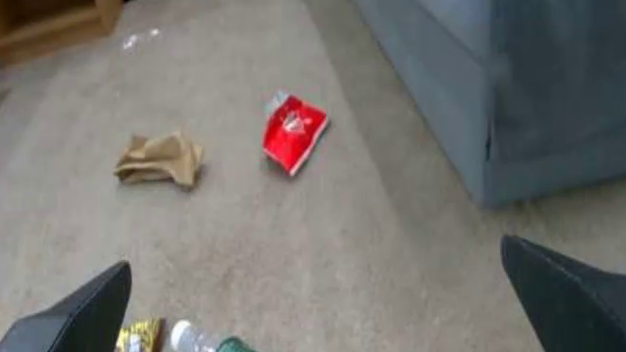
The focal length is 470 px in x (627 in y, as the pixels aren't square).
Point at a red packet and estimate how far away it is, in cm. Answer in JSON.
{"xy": [295, 126], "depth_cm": 86.2}
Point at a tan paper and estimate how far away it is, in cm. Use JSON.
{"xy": [172, 156], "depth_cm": 86.5}
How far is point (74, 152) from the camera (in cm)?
107.1
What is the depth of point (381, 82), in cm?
98.3
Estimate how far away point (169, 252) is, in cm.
75.1
